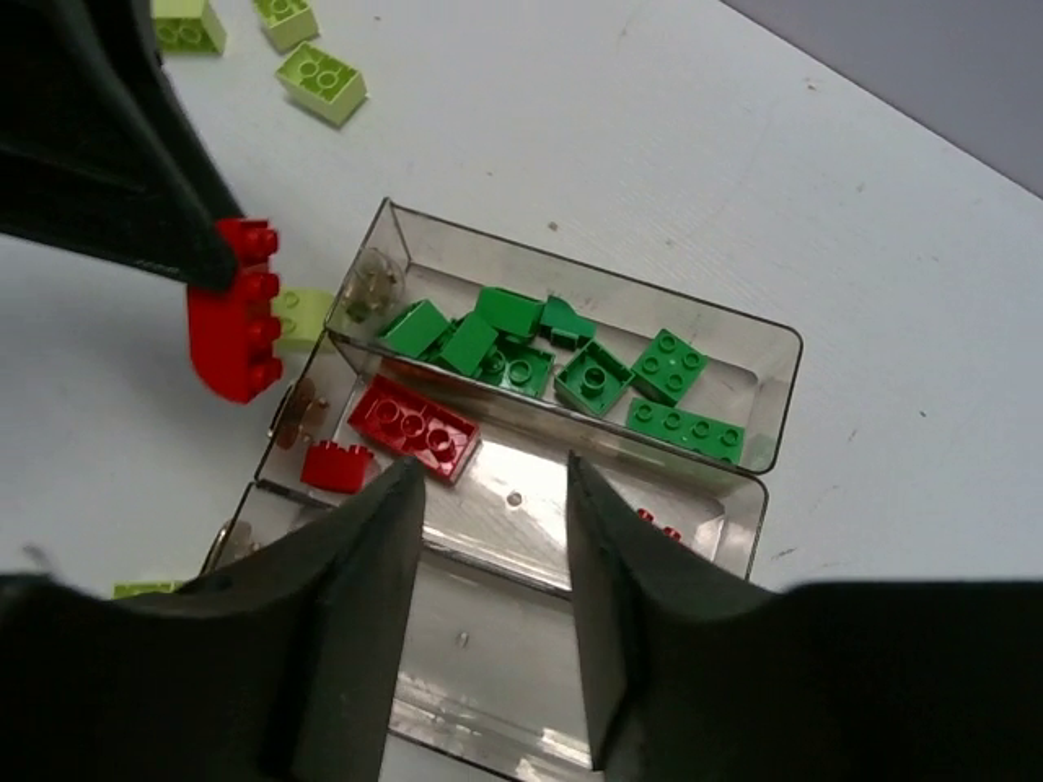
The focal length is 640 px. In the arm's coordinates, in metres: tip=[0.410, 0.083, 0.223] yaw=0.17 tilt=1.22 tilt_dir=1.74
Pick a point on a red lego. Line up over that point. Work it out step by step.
Red lego: pixel (233, 329)
Going straight down, the gripper lands at: (509, 555)
Gap right in the picture ≈ -0.094 m
Gap up in the picture ≈ 0.061 m
Picture right, in the arm's axes = (cos(yaw), sin(yaw)) = (cos(0.17), sin(0.17)) = (0.986, 0.169)
Picture up, in the arm's axes = (-sin(yaw), cos(yaw)) = (-0.169, 0.986)
Move = gap right * picture right + gap up * picture up = -0.094 * (0.986, 0.169) + 0.061 * (-0.169, 0.986) = (-0.103, 0.044) m
New position = tip + move = (0.410, 0.083) + (-0.103, 0.044) = (0.307, 0.127) m
Length of the move = sqrt((-0.103)^2 + 0.044^2) = 0.112 m
Lined up before moving (within 0.02 m)? 0.112 >= 0.02, so no
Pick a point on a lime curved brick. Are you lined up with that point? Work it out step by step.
Lime curved brick: pixel (277, 23)
Going straight down, the gripper lands at: (509, 555)
Gap right in the picture ≈ -0.160 m
Gap up in the picture ≈ 0.339 m
Picture right, in the arm's axes = (cos(yaw), sin(yaw)) = (cos(0.17), sin(0.17)) = (0.986, 0.169)
Picture up, in the arm's axes = (-sin(yaw), cos(yaw)) = (-0.169, 0.986)
Move = gap right * picture right + gap up * picture up = -0.160 * (0.986, 0.169) + 0.339 * (-0.169, 0.986) = (-0.215, 0.307) m
New position = tip + move = (0.410, 0.083) + (-0.215, 0.307) = (0.195, 0.390) m
Length of the move = sqrt((-0.215)^2 + 0.307^2) = 0.375 m
Lined up (within 0.02 m)? 0.375 >= 0.02, so no
